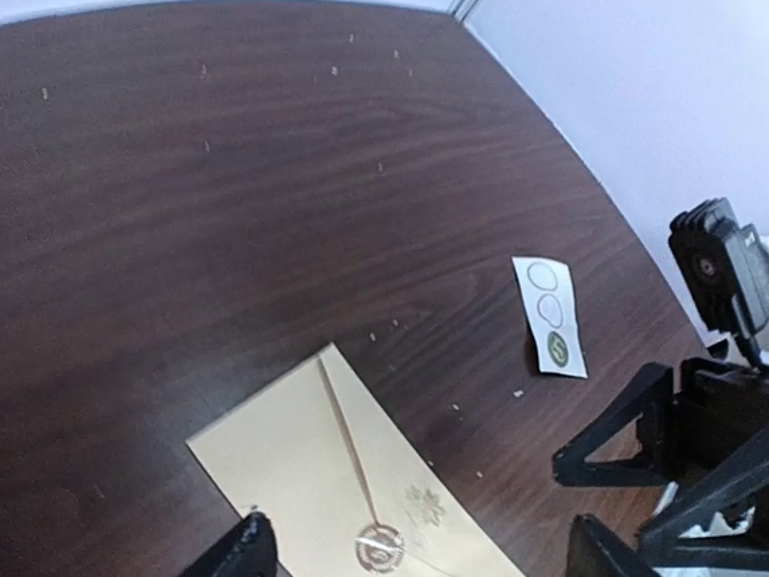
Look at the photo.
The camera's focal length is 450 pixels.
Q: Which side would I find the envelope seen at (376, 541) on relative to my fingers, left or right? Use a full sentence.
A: In this image, the envelope seen at (376, 541) sits on the gripper's left.
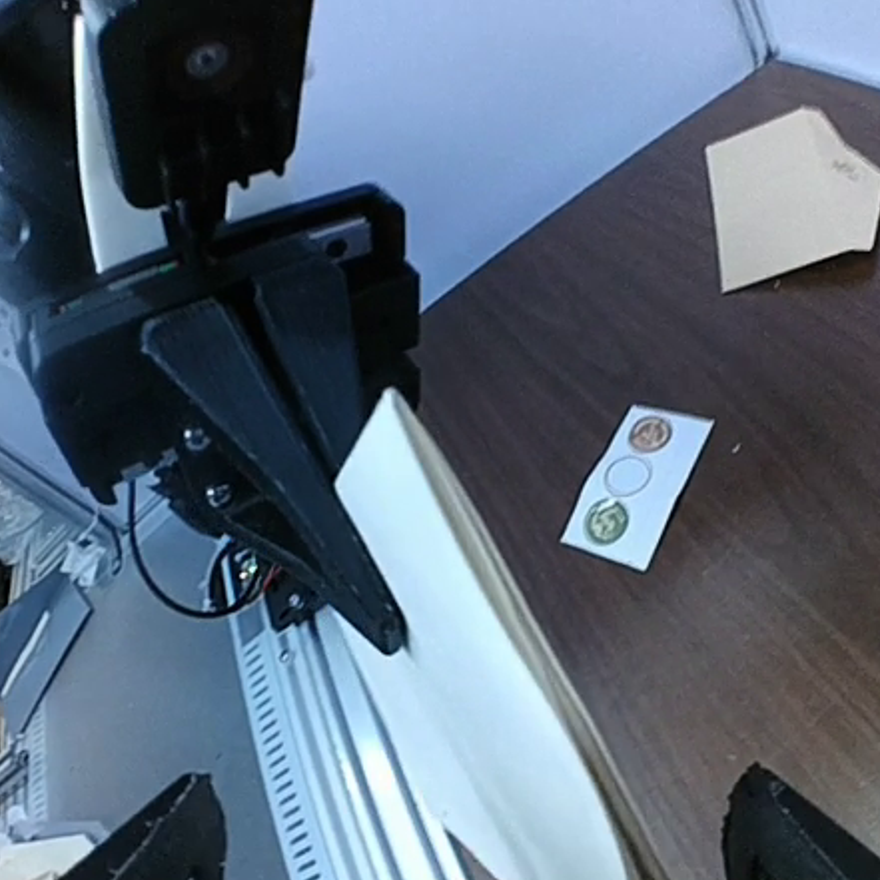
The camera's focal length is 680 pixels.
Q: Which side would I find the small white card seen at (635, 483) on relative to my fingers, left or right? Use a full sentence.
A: In this image, the small white card seen at (635, 483) sits on the gripper's right.
